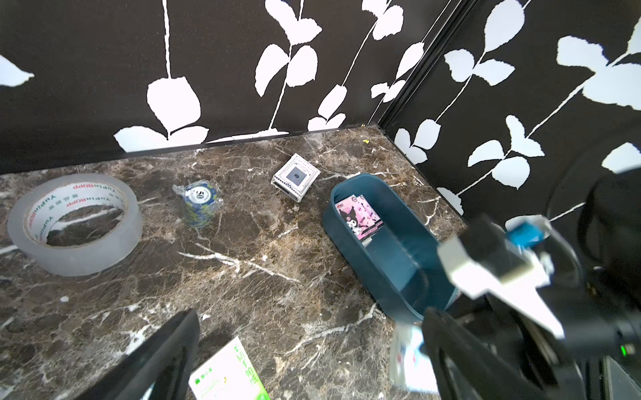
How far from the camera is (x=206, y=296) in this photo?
279 millimetres

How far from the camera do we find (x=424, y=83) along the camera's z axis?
701mm

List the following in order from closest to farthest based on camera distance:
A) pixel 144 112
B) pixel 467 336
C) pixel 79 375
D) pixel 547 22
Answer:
pixel 467 336, pixel 79 375, pixel 144 112, pixel 547 22

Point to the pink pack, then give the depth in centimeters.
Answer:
(361, 216), 38.3 centimeters

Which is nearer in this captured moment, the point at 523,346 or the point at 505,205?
the point at 523,346

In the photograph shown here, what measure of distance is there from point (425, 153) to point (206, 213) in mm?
705

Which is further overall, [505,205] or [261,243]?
[505,205]

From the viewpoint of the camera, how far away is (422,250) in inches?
17.46

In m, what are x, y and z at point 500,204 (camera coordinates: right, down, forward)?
(0.528, 0.029, 0.638)

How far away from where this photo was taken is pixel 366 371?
11.89 inches

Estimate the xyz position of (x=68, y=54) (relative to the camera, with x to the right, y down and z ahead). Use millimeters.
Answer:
(-278, -148, 252)

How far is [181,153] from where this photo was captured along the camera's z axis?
1.269 feet

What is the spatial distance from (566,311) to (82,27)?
1.701 ft

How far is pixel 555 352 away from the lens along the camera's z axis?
0.16 m

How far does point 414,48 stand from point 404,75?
8.1cm

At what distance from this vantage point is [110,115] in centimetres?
32.1

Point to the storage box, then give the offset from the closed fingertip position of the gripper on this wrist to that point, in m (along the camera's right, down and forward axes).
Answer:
(381,275), offset (0.096, 0.060, 0.231)

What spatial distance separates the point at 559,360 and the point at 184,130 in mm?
524

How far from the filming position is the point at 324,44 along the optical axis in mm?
440
